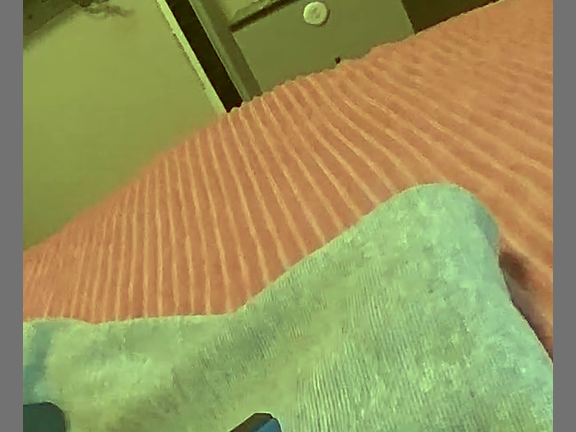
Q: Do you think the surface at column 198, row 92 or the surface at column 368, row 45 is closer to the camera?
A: the surface at column 368, row 45
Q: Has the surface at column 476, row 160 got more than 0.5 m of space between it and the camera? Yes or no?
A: no
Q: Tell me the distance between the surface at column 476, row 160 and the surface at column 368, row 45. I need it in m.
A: ~1.2 m
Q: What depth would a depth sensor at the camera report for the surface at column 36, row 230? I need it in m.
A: ~2.1 m
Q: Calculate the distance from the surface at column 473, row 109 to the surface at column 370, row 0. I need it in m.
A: ~1.1 m
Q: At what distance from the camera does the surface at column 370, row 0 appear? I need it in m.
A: ~1.4 m
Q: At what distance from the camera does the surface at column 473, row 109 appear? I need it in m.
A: ~0.4 m
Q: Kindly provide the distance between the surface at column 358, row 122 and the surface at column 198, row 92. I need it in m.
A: ~1.5 m
